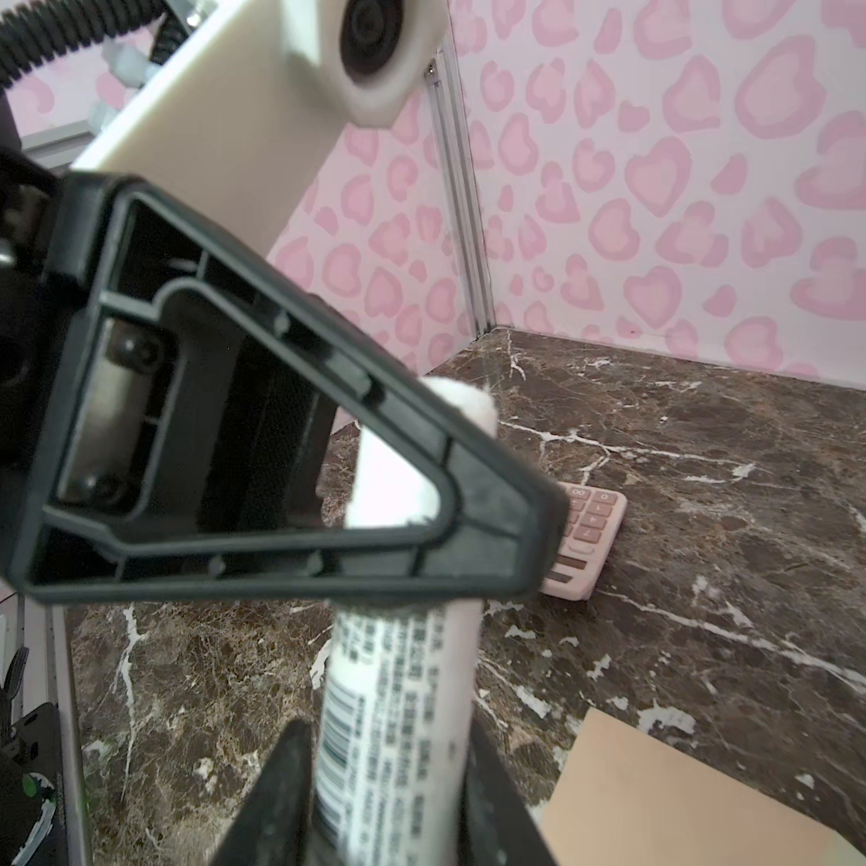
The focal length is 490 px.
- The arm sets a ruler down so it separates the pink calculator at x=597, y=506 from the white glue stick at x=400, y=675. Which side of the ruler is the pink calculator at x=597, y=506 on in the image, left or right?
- Right
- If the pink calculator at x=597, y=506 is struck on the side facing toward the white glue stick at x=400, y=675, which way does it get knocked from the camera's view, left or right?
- Right
